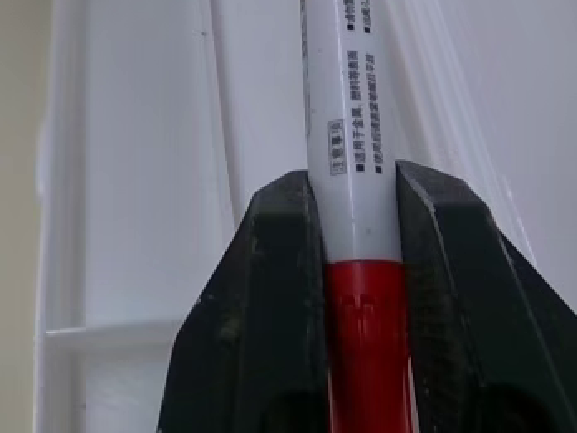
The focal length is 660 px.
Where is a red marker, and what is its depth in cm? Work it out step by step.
Pixel: (344, 53)
Endpoints: (307, 150), (389, 144)
Span in pixels = √((389 − 307)² + (150 − 144)²) = 82 px
Actual span ≈ 1.2 cm
Depth = focal length × actual span ÷ span in pixels = 660 × 1.2 ÷ 82 = 9.7 cm
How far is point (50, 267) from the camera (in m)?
0.142
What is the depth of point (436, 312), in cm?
7.0
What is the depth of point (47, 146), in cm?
15.8
